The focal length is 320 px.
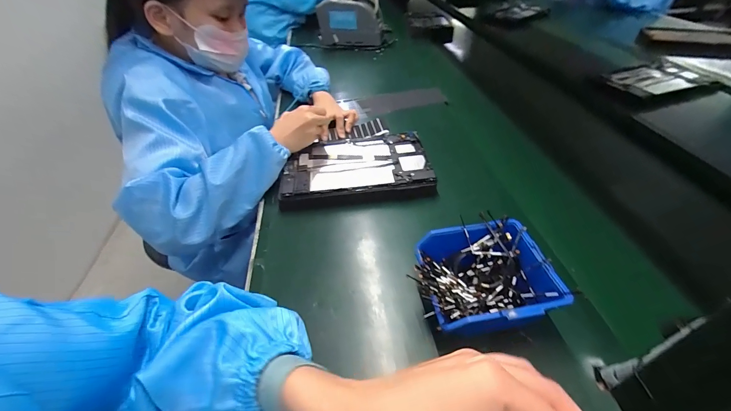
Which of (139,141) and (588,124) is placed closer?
(139,141)

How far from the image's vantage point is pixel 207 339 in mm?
213

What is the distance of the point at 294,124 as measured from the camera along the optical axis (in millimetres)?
530

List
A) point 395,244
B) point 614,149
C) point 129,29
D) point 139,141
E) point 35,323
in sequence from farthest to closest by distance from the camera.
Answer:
1. point 614,149
2. point 129,29
3. point 139,141
4. point 395,244
5. point 35,323

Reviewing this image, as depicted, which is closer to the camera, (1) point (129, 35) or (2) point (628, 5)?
(1) point (129, 35)

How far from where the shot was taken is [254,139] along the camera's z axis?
501 millimetres

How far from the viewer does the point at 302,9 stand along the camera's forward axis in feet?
4.126

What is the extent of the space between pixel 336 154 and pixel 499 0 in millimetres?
1459

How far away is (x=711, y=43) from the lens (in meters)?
0.920

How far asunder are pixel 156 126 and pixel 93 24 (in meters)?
0.310

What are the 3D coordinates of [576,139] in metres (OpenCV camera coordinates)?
(0.752, -0.236, 1.134)

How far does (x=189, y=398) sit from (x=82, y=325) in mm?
89

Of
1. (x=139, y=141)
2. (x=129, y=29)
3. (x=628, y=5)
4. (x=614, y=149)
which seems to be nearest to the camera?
(x=139, y=141)

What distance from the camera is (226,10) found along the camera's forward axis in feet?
1.779

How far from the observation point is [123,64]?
1.731 ft

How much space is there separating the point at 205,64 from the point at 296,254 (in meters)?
0.418

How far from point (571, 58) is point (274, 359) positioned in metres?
1.371

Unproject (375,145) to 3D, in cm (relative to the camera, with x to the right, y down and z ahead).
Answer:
(1.8, -10.7, 57.3)

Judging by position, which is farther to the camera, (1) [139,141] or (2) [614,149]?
(2) [614,149]

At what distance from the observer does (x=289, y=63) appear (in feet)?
2.652

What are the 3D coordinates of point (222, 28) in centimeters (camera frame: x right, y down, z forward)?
(-24.6, -30.6, 54.9)

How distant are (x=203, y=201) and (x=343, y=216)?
0.687ft

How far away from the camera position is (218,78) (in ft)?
2.017
